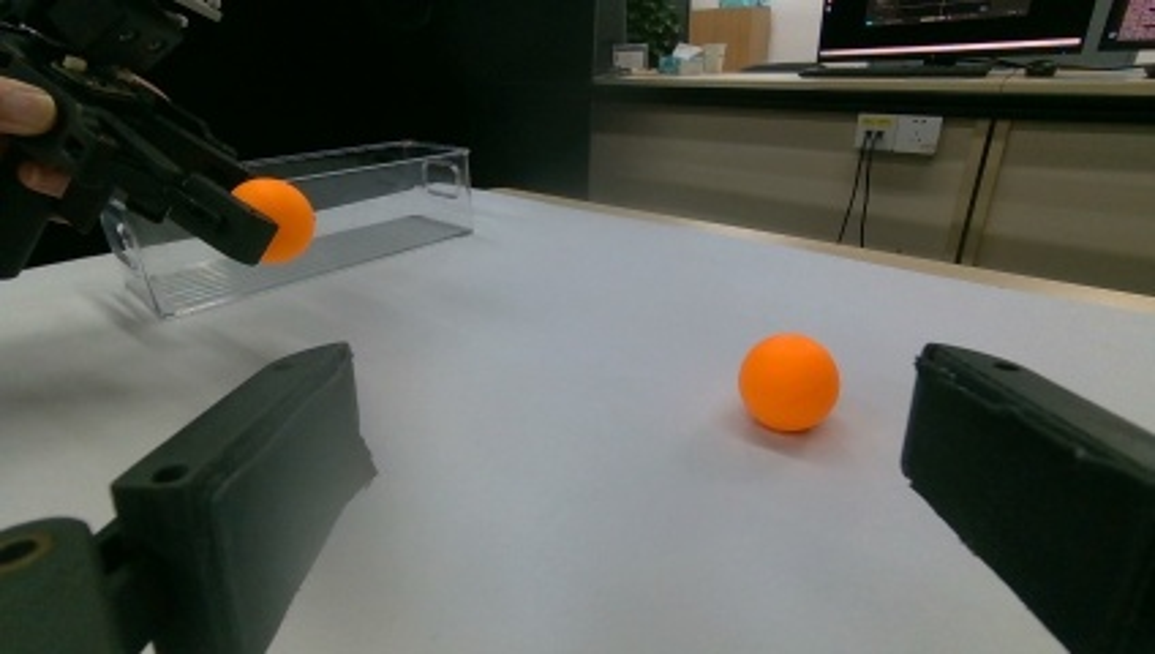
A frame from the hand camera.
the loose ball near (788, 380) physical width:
3.8 centimeters
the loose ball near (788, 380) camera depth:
22.8 centimeters
